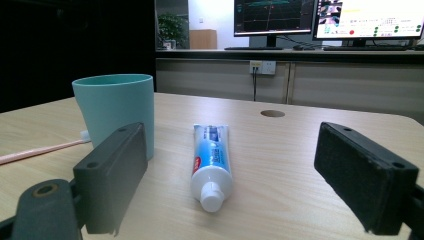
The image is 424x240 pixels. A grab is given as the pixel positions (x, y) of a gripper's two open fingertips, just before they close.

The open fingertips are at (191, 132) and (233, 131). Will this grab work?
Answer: No

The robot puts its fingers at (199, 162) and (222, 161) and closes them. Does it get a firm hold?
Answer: No

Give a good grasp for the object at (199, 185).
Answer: [[188, 157], [235, 157]]

